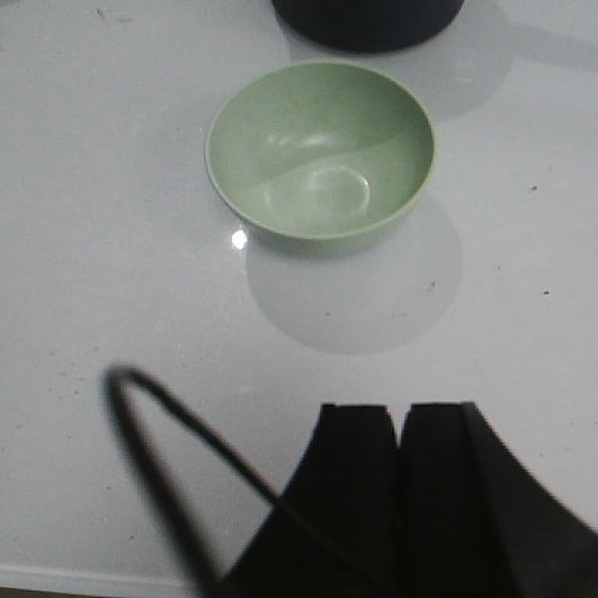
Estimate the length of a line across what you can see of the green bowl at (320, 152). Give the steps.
Physical span ≈ 13.4 cm
Edge pixels: (212, 128), (427, 175)
Span in pixels = √((427 − 212)² + (175 − 128)²) = 220 px
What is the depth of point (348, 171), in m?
0.425
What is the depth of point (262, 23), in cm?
49.0
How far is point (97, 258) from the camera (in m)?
0.384
